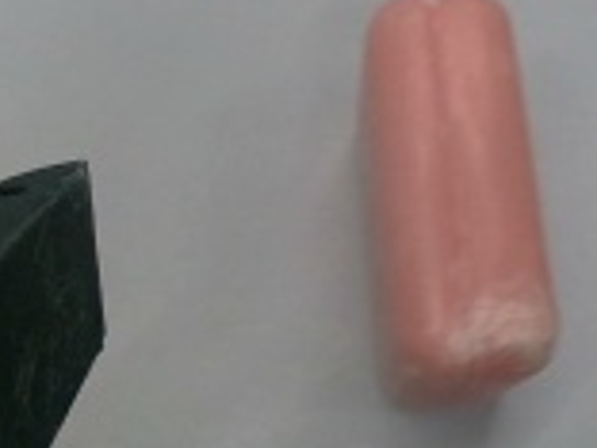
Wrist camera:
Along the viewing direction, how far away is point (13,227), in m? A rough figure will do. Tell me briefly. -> In camera coordinates, point (13,227) has a depth of 0.09 m.
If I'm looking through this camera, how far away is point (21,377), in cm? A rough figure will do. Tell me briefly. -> From the lens, point (21,377) is about 9 cm away.
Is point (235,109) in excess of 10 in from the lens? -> No.
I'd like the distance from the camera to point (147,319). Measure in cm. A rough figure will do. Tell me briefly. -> Along the camera's viewing axis, point (147,319) is 20 cm out.
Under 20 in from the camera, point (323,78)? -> Yes.
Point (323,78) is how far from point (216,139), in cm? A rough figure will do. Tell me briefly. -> Measured point to point, point (216,139) and point (323,78) are 3 cm apart.
